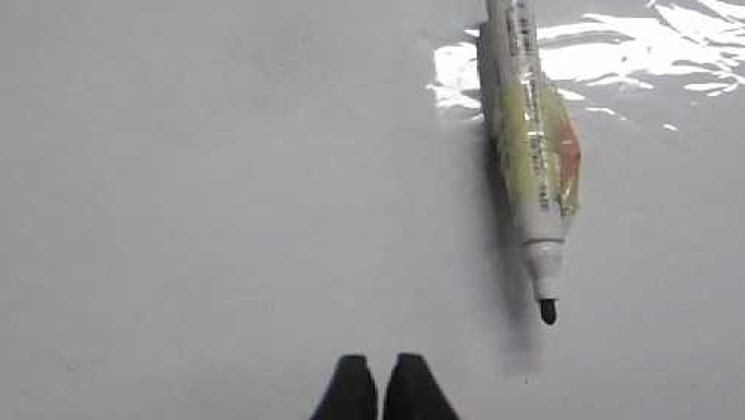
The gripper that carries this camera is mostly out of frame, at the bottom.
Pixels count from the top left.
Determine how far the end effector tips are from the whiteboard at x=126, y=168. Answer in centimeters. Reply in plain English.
Right now, the whiteboard at x=126, y=168 is 18.7 cm from the gripper tips.
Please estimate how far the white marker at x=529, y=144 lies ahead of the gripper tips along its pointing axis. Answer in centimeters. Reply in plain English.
Along the gripper's pointing direction, the white marker at x=529, y=144 lies ahead of the fingertips by 13.5 cm.
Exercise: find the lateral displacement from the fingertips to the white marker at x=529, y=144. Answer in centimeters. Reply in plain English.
Seen from the wrist camera, the white marker at x=529, y=144 is offset from the fingertips by 5.1 cm right.
